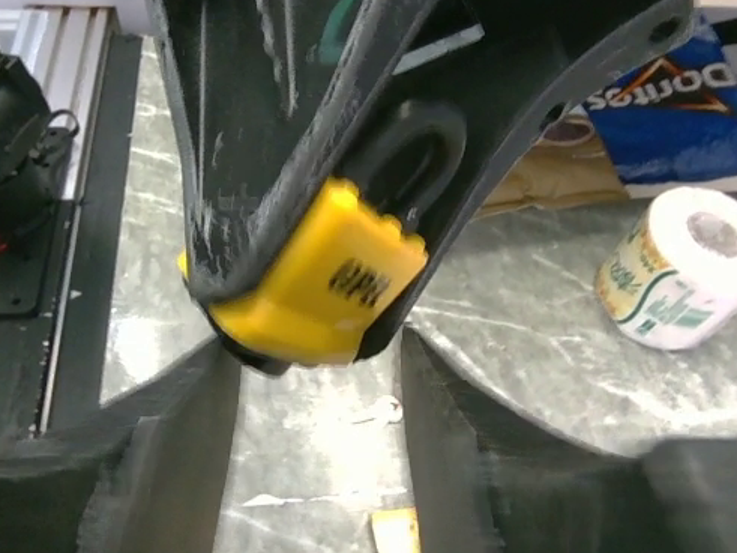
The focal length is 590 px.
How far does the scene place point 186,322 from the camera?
1.510ft

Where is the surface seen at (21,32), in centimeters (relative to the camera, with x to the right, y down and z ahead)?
(-37.5, -26.4, 61.2)

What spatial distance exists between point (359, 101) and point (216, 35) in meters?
0.040

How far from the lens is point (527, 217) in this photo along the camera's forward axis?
1.868 ft

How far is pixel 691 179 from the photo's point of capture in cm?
55.8

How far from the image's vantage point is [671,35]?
0.493 feet

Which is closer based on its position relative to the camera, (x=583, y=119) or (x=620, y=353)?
(x=620, y=353)

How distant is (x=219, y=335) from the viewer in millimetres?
133

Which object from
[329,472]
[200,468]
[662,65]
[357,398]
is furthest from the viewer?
[662,65]

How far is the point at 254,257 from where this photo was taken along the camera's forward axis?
10.6 cm

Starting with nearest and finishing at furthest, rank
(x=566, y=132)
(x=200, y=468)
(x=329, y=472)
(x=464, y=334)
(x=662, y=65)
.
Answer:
1. (x=200, y=468)
2. (x=329, y=472)
3. (x=464, y=334)
4. (x=566, y=132)
5. (x=662, y=65)

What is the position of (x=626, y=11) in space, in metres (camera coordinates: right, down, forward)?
(0.061, -0.063, 0.141)

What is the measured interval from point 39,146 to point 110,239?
120mm

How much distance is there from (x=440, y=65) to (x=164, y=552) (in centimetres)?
12.7

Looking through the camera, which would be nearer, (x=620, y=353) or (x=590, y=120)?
(x=620, y=353)

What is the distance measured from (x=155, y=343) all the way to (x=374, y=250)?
1.222 ft

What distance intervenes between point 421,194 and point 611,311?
0.425 metres

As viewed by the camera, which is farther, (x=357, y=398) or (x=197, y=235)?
(x=357, y=398)

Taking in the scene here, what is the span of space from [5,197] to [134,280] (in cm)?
11.4

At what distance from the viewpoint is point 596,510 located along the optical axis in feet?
0.131

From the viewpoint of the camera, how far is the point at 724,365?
1.666 feet

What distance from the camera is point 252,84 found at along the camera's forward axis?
0.375ft

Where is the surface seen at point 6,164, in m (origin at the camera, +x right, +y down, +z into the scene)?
(-0.249, -0.077, 0.390)
